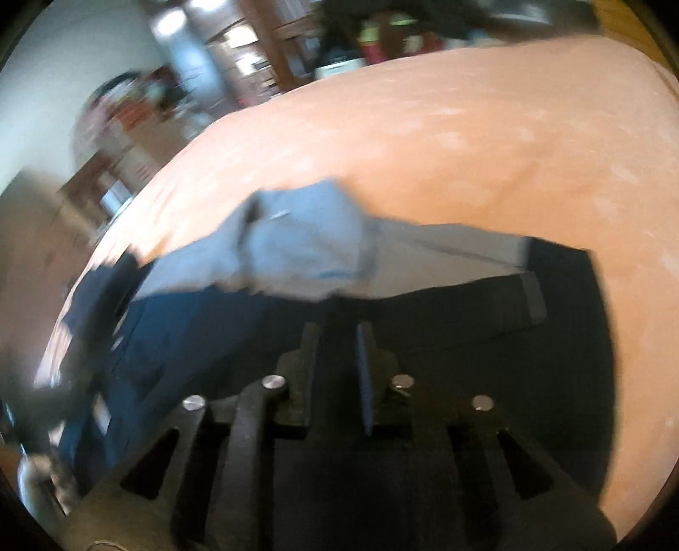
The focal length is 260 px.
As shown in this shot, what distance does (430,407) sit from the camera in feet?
0.21

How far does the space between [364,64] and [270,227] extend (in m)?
1.40

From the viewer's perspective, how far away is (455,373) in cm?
12.0

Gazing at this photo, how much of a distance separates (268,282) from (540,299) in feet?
0.68

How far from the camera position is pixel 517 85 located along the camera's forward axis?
357 millimetres

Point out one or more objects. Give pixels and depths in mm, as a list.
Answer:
- garment (467, 322): 137 mm
- orange cover (467, 148): 272 mm

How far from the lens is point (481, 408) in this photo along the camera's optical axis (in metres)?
0.06

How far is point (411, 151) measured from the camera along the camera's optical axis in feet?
1.01

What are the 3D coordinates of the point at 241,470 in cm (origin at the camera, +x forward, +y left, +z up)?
(4.3, 2.1, -4.6)

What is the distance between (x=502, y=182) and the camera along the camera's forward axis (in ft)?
0.72

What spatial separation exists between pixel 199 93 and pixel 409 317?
2.47 metres

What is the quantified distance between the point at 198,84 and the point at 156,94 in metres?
0.48

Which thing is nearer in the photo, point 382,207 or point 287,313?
point 287,313

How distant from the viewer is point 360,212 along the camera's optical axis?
0.22 m

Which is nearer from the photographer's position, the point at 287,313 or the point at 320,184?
the point at 287,313

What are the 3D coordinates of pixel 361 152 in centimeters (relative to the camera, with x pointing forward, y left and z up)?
(34.3, -3.9, 16.5)

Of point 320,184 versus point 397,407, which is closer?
point 397,407

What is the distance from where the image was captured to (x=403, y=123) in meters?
0.37
